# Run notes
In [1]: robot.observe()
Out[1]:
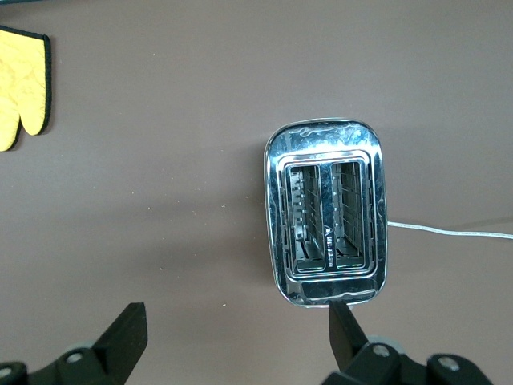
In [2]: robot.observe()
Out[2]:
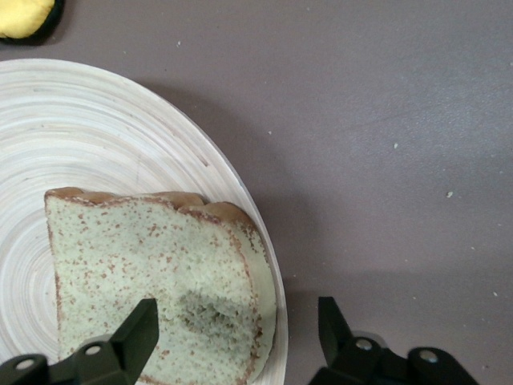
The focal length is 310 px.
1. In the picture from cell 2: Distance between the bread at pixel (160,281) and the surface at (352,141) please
13.9 cm
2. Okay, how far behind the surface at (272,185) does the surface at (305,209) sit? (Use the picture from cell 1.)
8.3 cm
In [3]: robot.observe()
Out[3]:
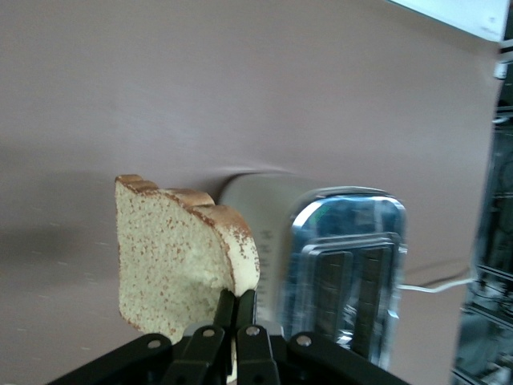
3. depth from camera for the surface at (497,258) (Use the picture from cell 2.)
18.0 cm
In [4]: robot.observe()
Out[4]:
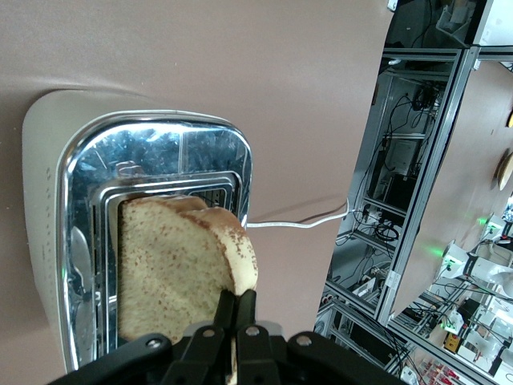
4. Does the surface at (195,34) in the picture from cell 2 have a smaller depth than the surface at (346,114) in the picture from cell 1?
yep
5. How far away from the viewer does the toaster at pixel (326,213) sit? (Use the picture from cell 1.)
39.9 cm
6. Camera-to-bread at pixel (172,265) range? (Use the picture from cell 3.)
17.9 cm
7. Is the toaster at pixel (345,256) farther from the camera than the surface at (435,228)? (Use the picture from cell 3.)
nope
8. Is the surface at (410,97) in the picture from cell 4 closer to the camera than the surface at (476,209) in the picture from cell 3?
nope
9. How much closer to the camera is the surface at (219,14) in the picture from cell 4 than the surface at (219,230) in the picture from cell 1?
19.8 cm
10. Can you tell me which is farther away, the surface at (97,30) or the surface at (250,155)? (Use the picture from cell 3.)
the surface at (250,155)
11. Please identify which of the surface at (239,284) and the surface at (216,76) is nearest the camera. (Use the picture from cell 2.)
the surface at (239,284)
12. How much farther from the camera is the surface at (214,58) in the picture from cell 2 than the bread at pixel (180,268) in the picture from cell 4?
3.4 cm
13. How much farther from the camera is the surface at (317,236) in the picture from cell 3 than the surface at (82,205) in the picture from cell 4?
7.8 cm
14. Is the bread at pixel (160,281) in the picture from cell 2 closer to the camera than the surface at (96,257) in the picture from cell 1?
yep
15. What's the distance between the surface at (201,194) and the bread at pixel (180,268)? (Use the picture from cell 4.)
8.8 cm
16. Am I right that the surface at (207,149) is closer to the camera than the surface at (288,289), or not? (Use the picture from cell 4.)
yep
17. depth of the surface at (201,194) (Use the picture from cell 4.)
24.8 cm
